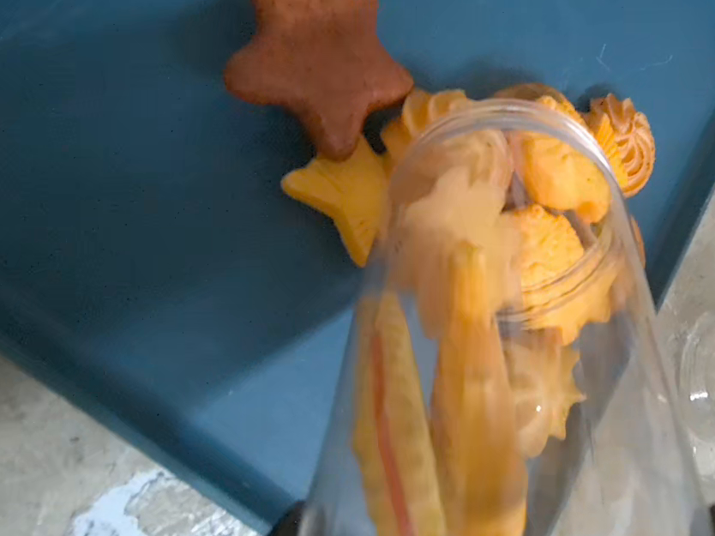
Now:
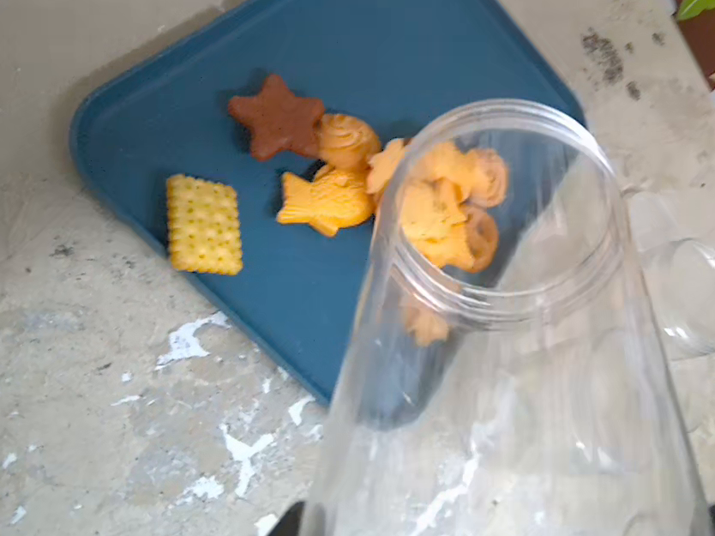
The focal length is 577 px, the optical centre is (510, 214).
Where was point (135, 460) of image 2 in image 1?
out of view
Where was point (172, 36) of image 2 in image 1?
out of view
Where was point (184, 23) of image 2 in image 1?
out of view
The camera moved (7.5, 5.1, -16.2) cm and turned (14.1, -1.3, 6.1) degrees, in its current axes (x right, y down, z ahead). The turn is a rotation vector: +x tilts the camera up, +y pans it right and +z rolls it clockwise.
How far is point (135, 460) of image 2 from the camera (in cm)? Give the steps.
Match in image 1: out of view, so can't triangulate
Depth ≈ 25.0 cm
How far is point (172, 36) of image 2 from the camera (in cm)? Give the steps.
Match in image 1: out of view, so can't triangulate
Depth ≈ 31.8 cm
